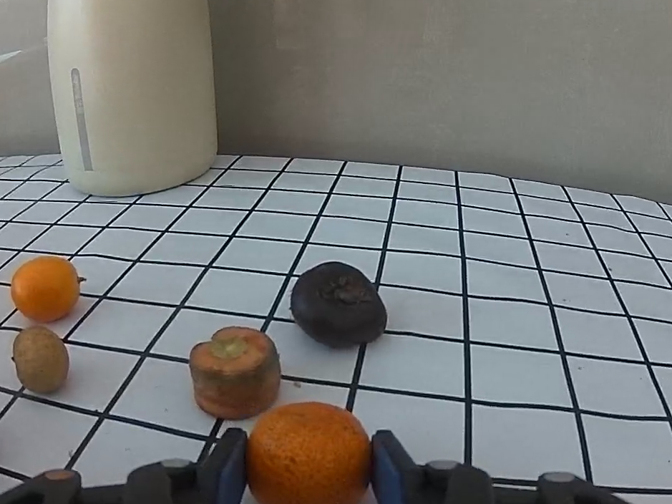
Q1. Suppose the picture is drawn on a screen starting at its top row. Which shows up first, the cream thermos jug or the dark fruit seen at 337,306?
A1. The cream thermos jug.

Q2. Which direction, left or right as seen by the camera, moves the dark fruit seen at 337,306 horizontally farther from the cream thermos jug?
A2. Right.

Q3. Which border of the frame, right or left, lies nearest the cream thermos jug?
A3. Left.

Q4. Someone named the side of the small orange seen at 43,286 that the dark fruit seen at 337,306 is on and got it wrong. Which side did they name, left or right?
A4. Left.

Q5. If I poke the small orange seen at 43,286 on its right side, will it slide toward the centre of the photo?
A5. No.

